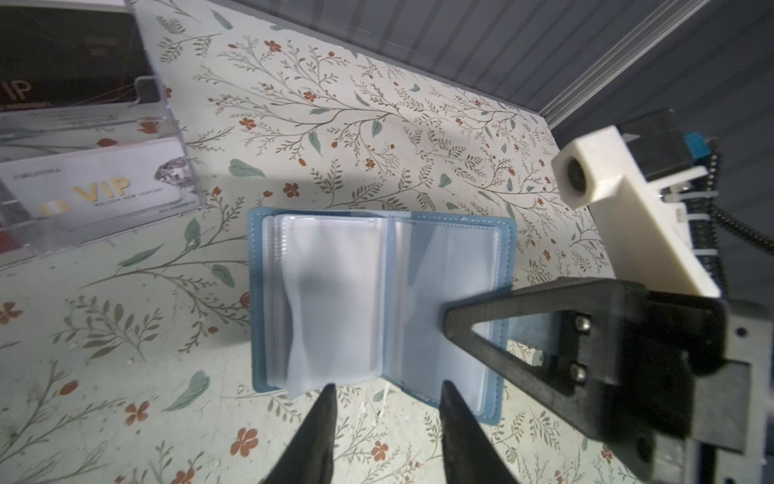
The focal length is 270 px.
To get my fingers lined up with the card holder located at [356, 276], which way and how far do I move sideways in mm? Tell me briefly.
From here, 17mm to the left.
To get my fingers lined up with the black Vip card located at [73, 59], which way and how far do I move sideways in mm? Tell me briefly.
From here, 183mm to the left.
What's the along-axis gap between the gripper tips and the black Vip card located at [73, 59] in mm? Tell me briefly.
About 129mm along the axis.
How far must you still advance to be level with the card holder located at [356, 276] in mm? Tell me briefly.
Estimated 74mm.
